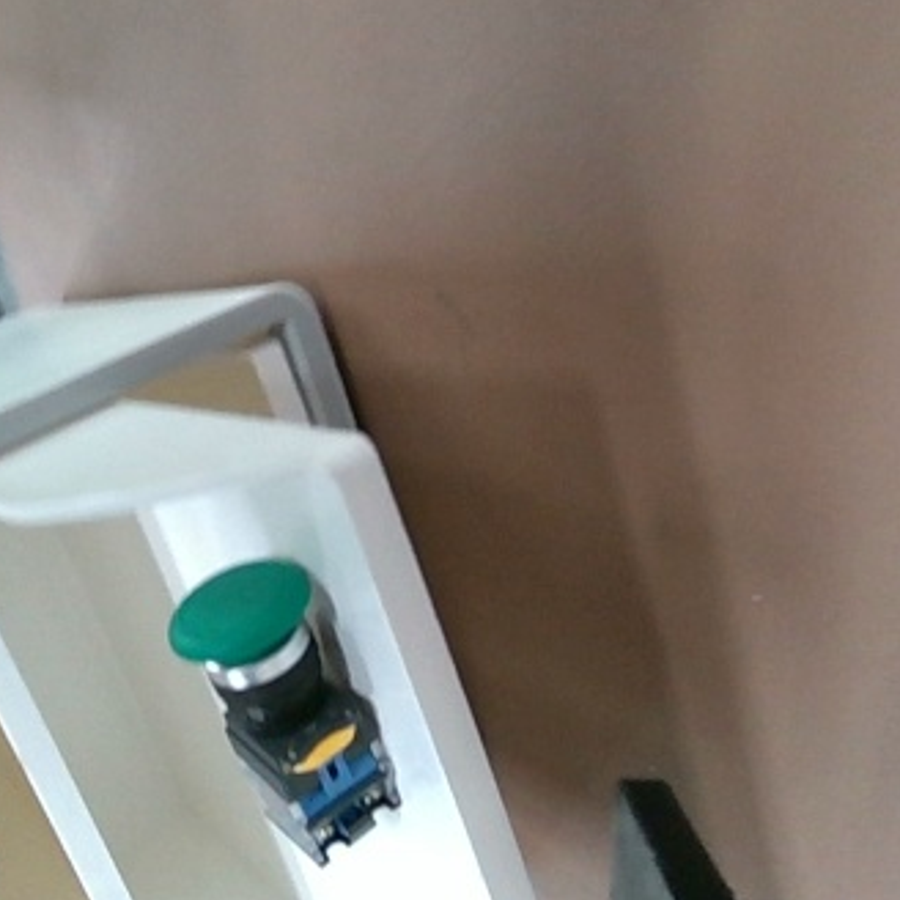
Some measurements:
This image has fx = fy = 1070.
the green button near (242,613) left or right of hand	Left
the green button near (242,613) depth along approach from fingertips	10.7 cm
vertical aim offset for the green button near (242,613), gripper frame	0.8 cm up
